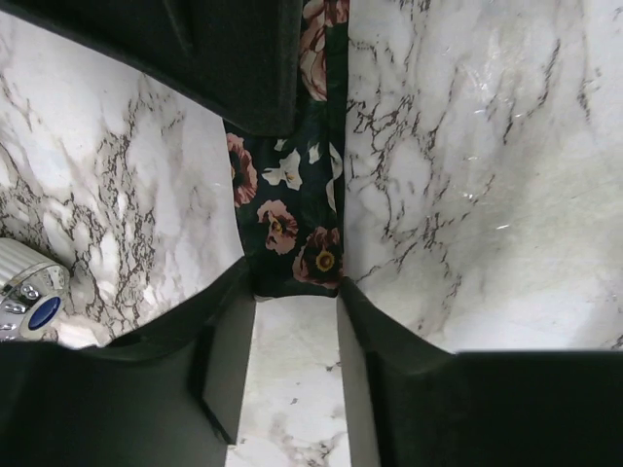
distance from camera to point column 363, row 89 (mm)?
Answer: 115 mm
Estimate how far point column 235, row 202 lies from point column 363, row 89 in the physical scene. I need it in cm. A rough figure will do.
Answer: 6 cm
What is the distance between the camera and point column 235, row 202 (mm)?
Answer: 131 mm
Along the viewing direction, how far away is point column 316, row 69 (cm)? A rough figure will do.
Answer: 11 cm
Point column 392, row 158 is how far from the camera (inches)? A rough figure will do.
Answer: 5 in
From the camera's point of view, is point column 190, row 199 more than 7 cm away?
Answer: yes
